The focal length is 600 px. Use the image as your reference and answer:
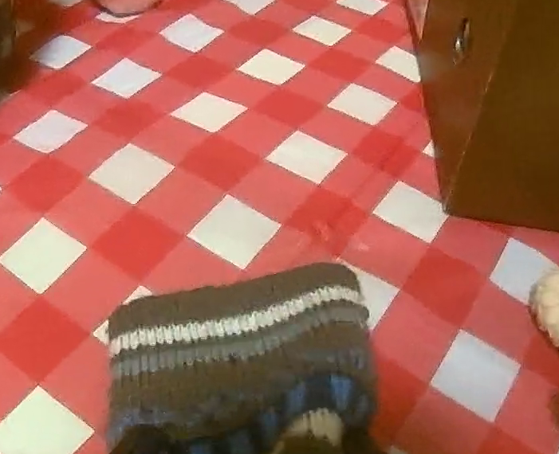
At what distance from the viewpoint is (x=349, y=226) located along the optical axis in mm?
242

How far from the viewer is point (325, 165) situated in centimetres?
26.5

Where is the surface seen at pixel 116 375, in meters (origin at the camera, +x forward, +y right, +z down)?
(0.158, -0.045, 0.041)

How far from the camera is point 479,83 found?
0.693 ft

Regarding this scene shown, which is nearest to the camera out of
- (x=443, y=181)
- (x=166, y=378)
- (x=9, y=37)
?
(x=166, y=378)

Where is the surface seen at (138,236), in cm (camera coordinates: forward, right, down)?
(23.1, -5.6, 0.3)

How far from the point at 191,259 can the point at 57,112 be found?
0.12 m

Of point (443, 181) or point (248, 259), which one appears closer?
point (248, 259)

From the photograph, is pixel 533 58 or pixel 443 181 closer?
pixel 533 58

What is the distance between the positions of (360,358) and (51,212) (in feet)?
0.48

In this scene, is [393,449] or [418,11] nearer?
[393,449]

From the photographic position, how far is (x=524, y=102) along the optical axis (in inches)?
7.95

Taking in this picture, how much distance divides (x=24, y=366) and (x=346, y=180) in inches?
6.04

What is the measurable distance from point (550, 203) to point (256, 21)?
206mm

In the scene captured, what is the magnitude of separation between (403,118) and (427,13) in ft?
0.23

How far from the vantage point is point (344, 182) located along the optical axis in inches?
10.19

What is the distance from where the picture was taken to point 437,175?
0.878 ft

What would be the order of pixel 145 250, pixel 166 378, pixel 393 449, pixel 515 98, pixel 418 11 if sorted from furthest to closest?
pixel 418 11 → pixel 145 250 → pixel 515 98 → pixel 393 449 → pixel 166 378

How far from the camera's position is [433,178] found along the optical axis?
10.43 inches

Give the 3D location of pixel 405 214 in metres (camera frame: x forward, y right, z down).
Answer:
(0.249, 0.053, -0.006)

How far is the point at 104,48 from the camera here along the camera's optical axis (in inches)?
12.68

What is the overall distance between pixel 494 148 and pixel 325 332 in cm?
11.0

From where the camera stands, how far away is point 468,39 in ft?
0.75
